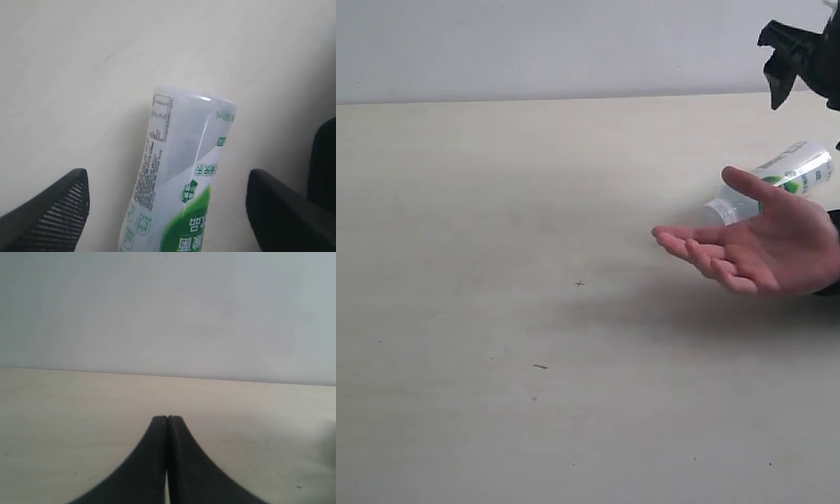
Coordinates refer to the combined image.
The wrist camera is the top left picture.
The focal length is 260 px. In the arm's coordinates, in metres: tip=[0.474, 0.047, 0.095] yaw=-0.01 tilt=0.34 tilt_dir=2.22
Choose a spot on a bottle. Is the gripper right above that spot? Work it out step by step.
Bottle: at (178, 158)
Going straight down, the gripper lands at: (184, 159)
Offset right in the image: about -0.004 m
Offset up in the image: about 0.000 m
Image right, in the arm's axes = (cos(yaw), sin(yaw)) = (cos(-0.01), sin(-0.01)) = (1.000, -0.010)
Image up, in the arm's axes = (-sin(yaw), cos(yaw)) = (0.010, 1.000)
Move = offset right * image right + offset up * image up = -0.004 * (1.000, -0.010) + 0.000 * (0.010, 1.000) = (-0.004, 0.000) m
Target = tip + move = (0.474, 0.047) + (-0.004, 0.000) = (0.470, 0.047) m
Distance to move = sqrt((-0.004)^2 + 0.000^2) = 0.004 m
Lined up (within 0.02 m)? 0.004 < 0.02, so yes
